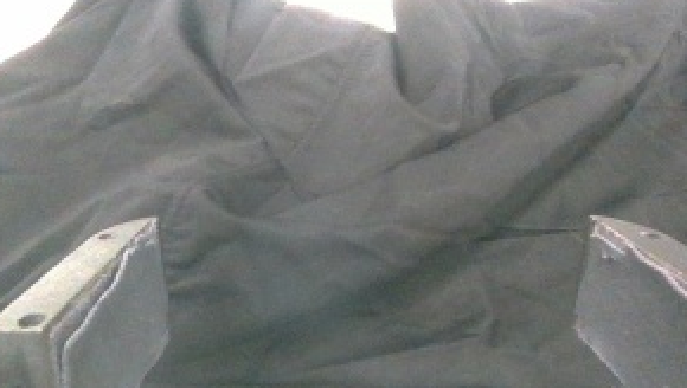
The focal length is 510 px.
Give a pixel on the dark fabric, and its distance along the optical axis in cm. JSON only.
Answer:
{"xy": [375, 237], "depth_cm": 16.8}

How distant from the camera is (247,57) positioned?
8.57 inches

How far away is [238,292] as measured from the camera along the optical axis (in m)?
0.149

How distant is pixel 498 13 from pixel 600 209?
0.119 m

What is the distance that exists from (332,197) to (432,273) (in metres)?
0.043

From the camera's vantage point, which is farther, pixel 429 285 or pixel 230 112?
pixel 230 112

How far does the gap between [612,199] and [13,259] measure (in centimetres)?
21.2

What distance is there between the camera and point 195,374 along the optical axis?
0.123m

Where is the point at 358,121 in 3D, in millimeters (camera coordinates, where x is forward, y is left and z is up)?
(205, -6, 28)

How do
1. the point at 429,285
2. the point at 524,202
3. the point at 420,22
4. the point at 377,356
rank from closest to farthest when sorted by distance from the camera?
1. the point at 377,356
2. the point at 429,285
3. the point at 524,202
4. the point at 420,22

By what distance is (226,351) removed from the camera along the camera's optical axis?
131mm

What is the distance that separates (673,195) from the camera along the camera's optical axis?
214 millimetres

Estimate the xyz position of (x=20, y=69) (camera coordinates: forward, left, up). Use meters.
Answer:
(0.192, 0.125, 0.048)

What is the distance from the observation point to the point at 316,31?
235 millimetres

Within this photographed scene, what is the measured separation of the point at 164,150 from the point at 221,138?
0.070 feet

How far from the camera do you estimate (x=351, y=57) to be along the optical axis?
228 mm

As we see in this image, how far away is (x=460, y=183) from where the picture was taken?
0.188 meters

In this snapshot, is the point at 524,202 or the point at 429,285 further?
the point at 524,202
